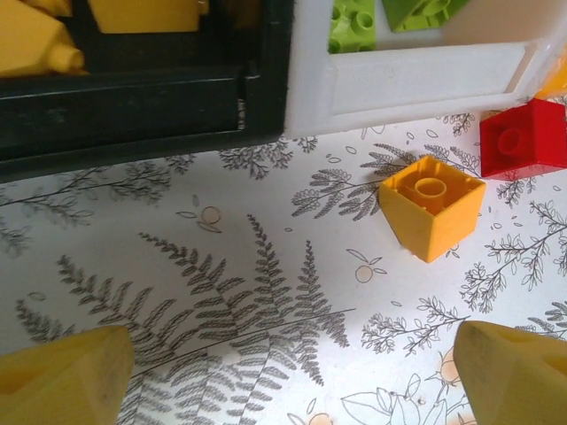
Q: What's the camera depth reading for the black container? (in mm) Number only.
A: 100
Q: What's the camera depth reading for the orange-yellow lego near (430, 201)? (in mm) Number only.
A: 146
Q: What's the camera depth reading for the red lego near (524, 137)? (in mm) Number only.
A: 162
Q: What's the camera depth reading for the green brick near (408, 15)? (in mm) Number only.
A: 165
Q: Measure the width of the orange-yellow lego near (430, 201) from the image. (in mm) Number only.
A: 41
